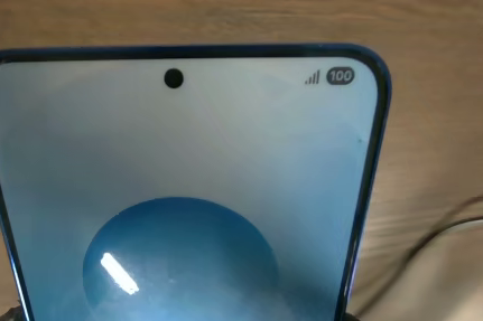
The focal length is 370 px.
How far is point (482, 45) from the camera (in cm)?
23.6
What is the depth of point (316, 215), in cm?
7.3
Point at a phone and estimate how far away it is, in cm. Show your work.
Location: (182, 157)
Endpoints: (1, 223), (362, 223)
Size in the image = 362 - 1 = 361 px
True size ≈ 7.4 cm
Distance = focal length * true size / size in the image = 370 * 7.4 / 361 = 7.6 cm
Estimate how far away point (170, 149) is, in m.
0.068
